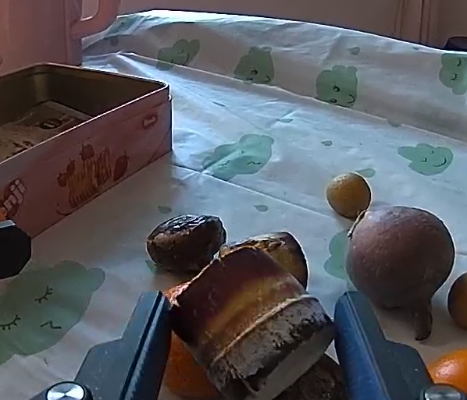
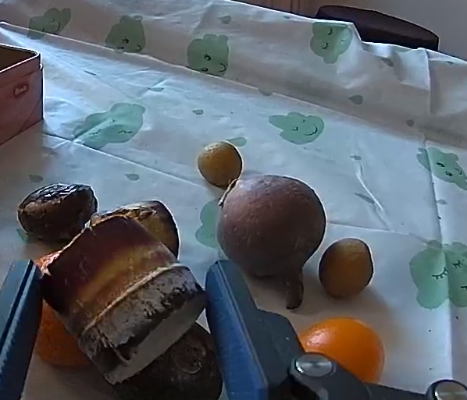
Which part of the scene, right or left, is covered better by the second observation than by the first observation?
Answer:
right
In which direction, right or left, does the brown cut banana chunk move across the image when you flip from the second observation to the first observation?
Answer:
right
